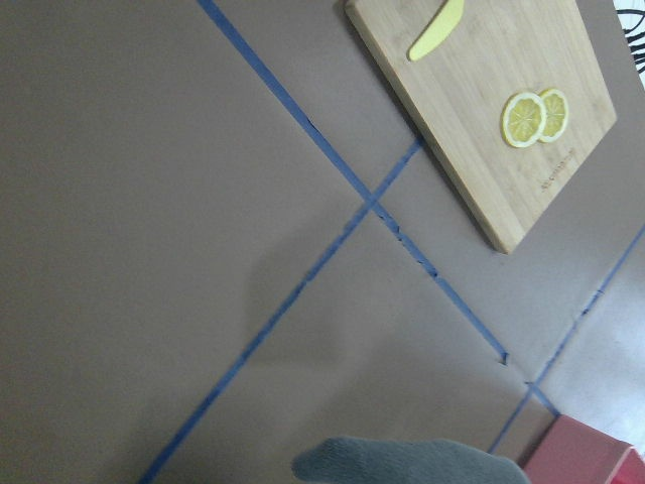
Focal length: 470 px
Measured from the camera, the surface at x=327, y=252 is 423 millimetres away.
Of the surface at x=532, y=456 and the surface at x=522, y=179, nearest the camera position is the surface at x=522, y=179.
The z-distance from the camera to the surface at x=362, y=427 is 468 millimetres.
